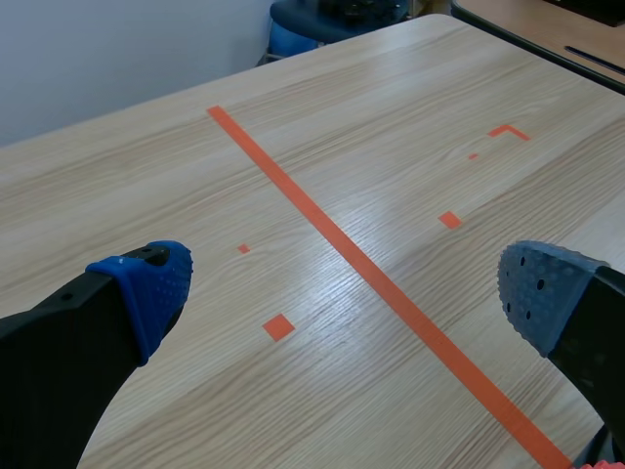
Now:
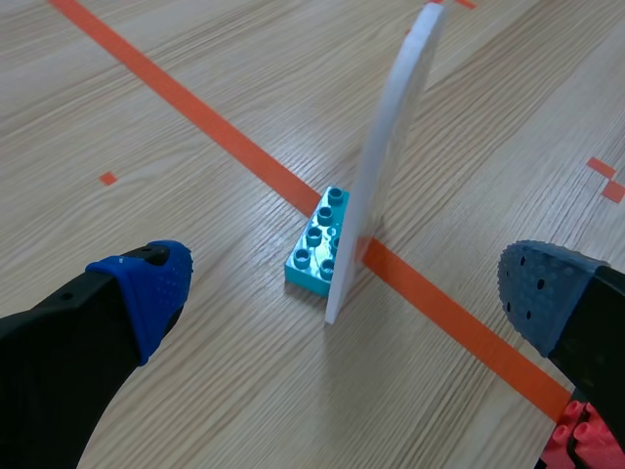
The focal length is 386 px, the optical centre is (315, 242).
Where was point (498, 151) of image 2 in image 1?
hidden
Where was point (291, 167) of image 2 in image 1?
[371, 256]
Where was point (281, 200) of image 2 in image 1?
[362, 280]
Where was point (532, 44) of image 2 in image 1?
[576, 174]
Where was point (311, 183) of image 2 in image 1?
[384, 270]
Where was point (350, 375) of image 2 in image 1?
[399, 415]
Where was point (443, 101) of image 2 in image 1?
[494, 216]
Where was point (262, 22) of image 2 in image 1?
[358, 141]
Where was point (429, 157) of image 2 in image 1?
[477, 260]
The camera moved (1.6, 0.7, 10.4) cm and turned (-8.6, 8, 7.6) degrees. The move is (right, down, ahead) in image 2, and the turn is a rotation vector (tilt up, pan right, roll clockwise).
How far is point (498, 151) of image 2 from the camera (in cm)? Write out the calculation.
Match in image 1: hidden, so can't triangulate
Depth by eye ≈ 29.9 cm
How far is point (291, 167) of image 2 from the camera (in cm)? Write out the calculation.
Match in image 1: (371, 256)
Lens distortion: small
Corrected for the turn = (371, 256) rotated by (8.6, -8, -7.6) degrees = (314, 194)
Disparity in y = 194 - 167 = 27 px
Pixels from centre = 194 - 242 = -48 px
Depth = (focal length * move down - pixels from centre * move ahead) / disparity = (386 * 0.7 - (-48) * 10.4) / 27 = (270.2 - (-499.2)) / 27 = 769.4 / 27 = 28.5 cm
